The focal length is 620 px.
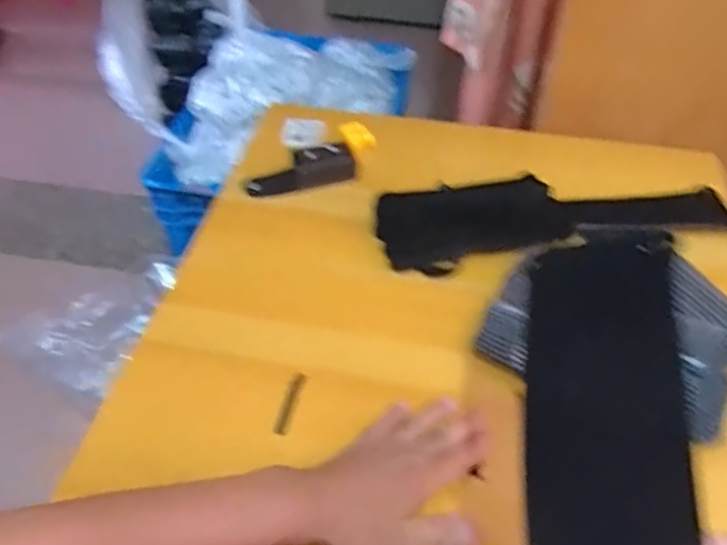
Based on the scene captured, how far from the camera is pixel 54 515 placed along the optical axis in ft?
1.153

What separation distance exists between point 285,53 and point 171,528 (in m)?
0.877

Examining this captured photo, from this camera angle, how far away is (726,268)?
0.632 meters

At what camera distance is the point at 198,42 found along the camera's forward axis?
164.5 cm

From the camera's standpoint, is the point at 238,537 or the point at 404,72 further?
the point at 404,72

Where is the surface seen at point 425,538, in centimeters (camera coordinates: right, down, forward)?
(4.2, 18.1, 42.5)

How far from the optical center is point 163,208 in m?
1.081

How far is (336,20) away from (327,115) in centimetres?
130.1

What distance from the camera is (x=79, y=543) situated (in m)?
0.347

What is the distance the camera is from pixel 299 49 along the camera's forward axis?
1123mm

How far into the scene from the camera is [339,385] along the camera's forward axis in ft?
1.874

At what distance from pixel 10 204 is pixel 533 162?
128.9 cm

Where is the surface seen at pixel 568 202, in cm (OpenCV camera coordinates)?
(23.5, -8.0, 71.4)

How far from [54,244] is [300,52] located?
780mm

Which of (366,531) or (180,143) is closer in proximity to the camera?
(366,531)

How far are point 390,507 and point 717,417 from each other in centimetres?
29.4

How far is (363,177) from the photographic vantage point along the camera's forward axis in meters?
0.748

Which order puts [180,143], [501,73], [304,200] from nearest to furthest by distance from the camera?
[304,200], [501,73], [180,143]

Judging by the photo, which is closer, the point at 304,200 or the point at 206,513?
the point at 206,513

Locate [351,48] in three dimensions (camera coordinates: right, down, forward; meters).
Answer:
(-0.025, -0.464, 1.293)

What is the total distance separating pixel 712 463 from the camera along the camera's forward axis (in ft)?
1.621

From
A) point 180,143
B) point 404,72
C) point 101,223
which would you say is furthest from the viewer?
point 101,223

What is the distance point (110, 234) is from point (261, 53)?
0.626 metres
